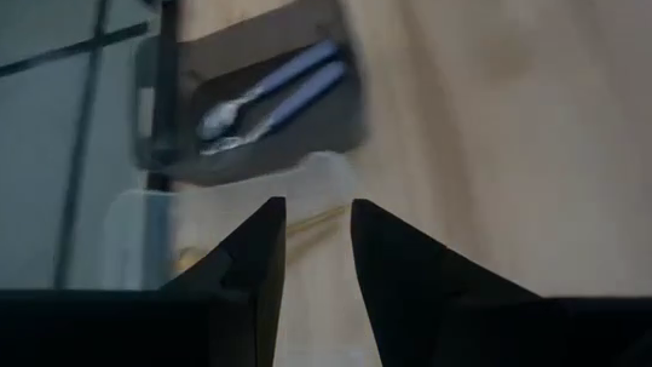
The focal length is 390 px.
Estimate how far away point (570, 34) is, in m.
0.315
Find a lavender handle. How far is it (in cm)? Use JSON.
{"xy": [330, 72], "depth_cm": 36.7}
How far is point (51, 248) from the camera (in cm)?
150.6
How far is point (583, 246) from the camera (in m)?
0.265
